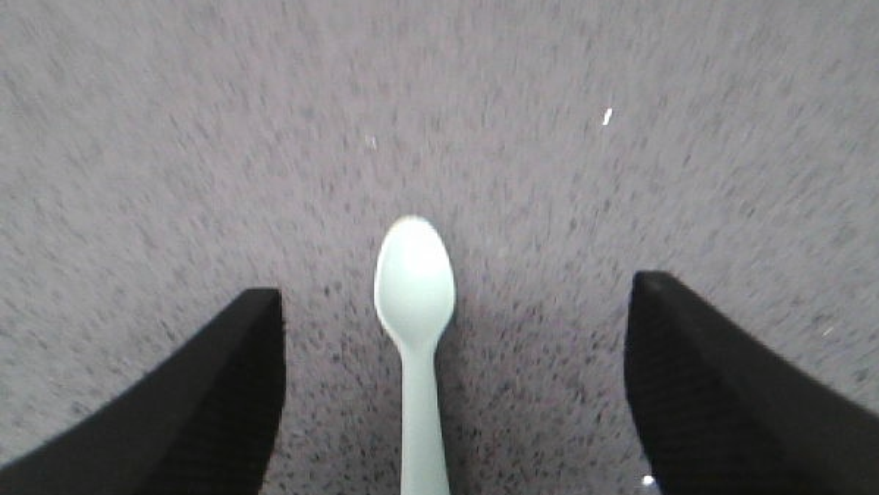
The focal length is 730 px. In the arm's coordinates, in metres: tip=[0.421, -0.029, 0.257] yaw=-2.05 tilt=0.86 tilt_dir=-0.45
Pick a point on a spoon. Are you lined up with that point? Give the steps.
Spoon: at (416, 293)
Going straight down, the gripper lands at: (458, 446)
Offset right in the image ≈ -0.017 m
Offset up in the image ≈ 0.059 m
Image right, in the arm's axes = (cos(yaw), sin(yaw)) = (cos(-2.05), sin(-2.05)) = (-0.461, -0.887)
Image up, in the arm's axes = (-sin(yaw), cos(yaw)) = (0.887, -0.461)
Move = offset right × image right + offset up × image up = -0.017 × (-0.461, -0.887) + 0.059 × (0.887, -0.461) = (0.060, -0.012) m
New position = tip + move = (0.421, -0.029) + (0.060, -0.012) = (0.481, -0.041) m
Length of the move = √(0.060² + (-0.012)²) = 0.061 m
Lined up (within 0.02 m)? 0.061 ≥ 0.02, so no
